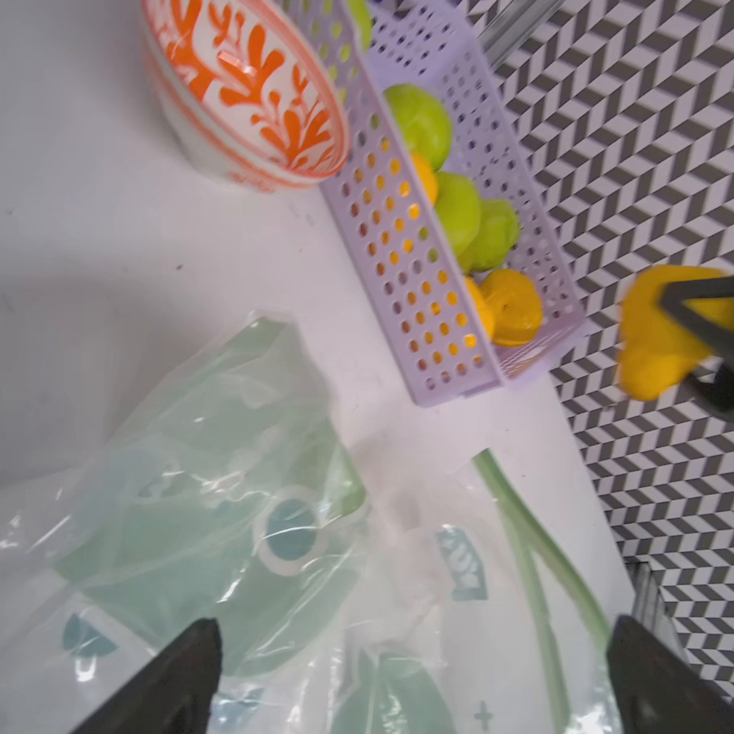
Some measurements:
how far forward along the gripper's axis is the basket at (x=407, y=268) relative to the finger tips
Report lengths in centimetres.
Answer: 22.2 cm
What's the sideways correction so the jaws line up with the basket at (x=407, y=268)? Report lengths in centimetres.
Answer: Right by 1.2 cm
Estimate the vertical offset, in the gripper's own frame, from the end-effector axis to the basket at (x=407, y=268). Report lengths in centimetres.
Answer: Up by 3.2 cm
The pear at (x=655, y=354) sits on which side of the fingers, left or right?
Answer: Right
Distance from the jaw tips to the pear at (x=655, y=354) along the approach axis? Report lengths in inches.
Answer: 7.3 in
